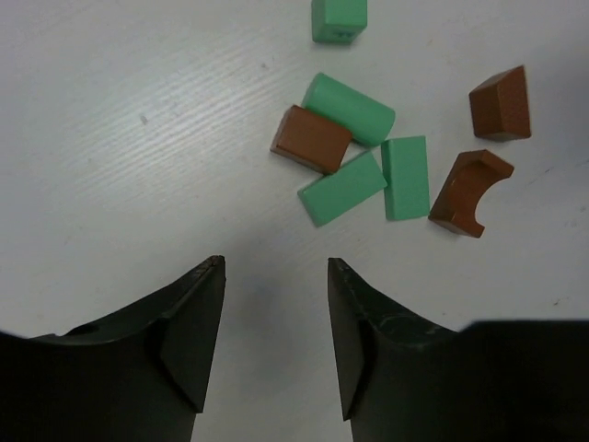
Input: Which is positioned farther from the gripper's fingertips, the brown wedge located at x=500, y=103 or the green cylinder located at x=350, y=109?
Output: The brown wedge
Input: Of the two objects the brown arch located at x=469, y=191 and the brown block located at x=311, y=138, which is at the greater distance from the gripper's fingertips?
Output: The brown arch
Input: To get to the brown wedge located at x=500, y=103, does the green cube located at x=339, y=18 need to travel up or down in the frame?
Output: Down
Input: Can you tell me which way the gripper should slide sideways to line up with the green cube located at x=339, y=18?
Output: Right
